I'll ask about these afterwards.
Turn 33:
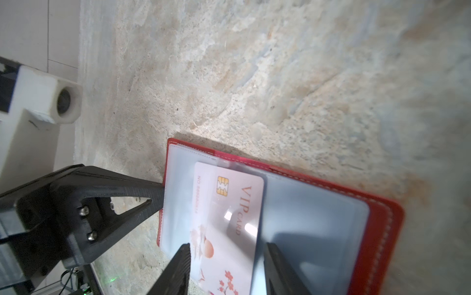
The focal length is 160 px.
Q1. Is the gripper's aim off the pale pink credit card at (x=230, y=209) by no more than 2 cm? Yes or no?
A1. Yes

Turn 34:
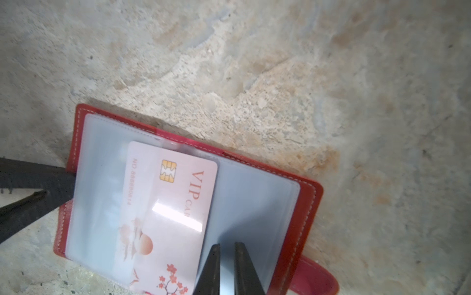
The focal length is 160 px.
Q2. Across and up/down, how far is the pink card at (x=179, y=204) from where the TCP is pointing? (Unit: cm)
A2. Left by 2.9 cm, then up by 1.7 cm

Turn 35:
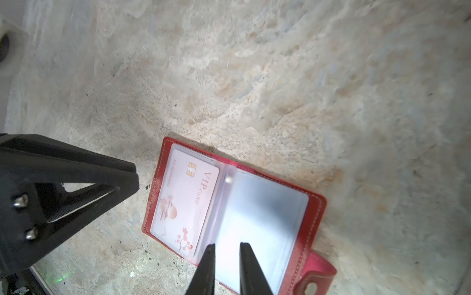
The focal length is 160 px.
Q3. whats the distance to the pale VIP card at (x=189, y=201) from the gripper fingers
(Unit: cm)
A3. 8.3 cm

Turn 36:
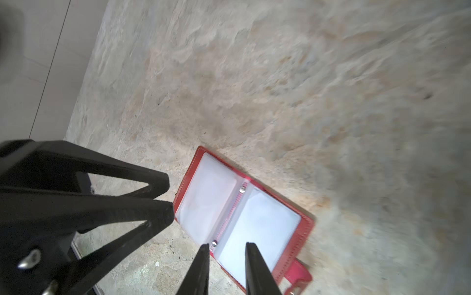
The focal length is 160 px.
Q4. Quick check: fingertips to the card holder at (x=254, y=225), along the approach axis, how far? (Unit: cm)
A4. 7.2 cm

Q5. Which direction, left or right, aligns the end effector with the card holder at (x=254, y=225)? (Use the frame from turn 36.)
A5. Right

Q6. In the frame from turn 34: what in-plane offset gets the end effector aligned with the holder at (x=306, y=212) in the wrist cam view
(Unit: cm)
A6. Right by 4.7 cm, then up by 2.0 cm

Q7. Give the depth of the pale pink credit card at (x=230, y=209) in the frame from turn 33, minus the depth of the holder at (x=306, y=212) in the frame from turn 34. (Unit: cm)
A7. 2.2 cm

